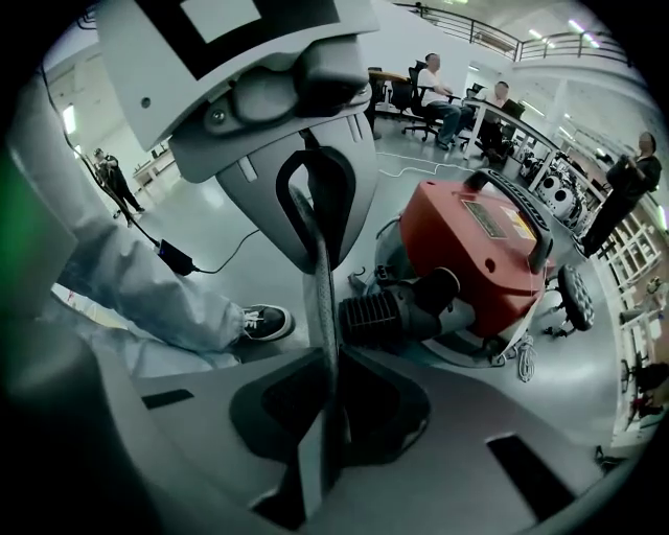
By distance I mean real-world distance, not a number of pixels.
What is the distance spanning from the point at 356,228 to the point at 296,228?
1.96 inches

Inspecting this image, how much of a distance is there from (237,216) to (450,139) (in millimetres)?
2477

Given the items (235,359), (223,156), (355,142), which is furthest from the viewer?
(235,359)

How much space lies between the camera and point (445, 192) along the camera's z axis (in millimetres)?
157

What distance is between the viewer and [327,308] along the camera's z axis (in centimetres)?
9.5

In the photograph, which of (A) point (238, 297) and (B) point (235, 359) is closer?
(B) point (235, 359)

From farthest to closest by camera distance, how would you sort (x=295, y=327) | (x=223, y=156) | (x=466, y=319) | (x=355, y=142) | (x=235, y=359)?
(x=295, y=327) → (x=235, y=359) → (x=466, y=319) → (x=355, y=142) → (x=223, y=156)

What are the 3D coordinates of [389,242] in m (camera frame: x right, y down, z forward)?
(0.084, -0.034, 0.236)

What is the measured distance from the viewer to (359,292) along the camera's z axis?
0.549 m

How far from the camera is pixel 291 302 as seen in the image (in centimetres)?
56.1

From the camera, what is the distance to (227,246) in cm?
71.4

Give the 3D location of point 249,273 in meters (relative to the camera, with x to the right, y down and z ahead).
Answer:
(-0.368, 0.035, 0.630)

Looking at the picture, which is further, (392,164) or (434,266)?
(392,164)

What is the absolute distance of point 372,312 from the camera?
0.464 feet

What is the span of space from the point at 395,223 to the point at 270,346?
508 millimetres

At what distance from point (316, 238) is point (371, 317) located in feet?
0.285

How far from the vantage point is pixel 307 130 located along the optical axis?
90 mm

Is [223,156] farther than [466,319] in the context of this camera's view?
No

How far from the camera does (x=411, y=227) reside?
183 millimetres

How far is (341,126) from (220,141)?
0.083 m

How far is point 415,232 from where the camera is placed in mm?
174

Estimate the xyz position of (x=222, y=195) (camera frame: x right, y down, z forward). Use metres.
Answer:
(-0.822, -0.504, 0.955)

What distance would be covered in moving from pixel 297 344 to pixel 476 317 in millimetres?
484
